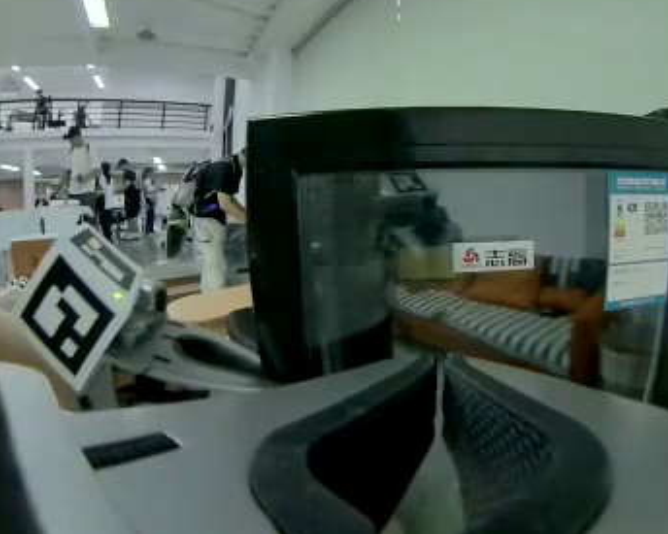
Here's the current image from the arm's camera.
Query: what is distance of the surface at column 474, row 55 to the camera
A. 49.2 centimetres
B. 94.2 centimetres
Result: B
Query: Which is the more faraway one, the surface at column 591, row 148 or the surface at column 492, row 82?
A. the surface at column 492, row 82
B. the surface at column 591, row 148
Result: A
Query: The surface at column 412, row 37 closer than 200 centimetres to the lens?
A. No
B. Yes
Result: B
Query: In this image, which is closer: the surface at column 278, row 146 or the surface at column 321, row 92?
A. the surface at column 321, row 92
B. the surface at column 278, row 146
Result: B
Query: What depth would a depth sensor at the camera report for the surface at column 259, row 51?
A. 305.3 centimetres
B. 1067.9 centimetres
C. 1997.5 centimetres
D. 570.9 centimetres
Result: A
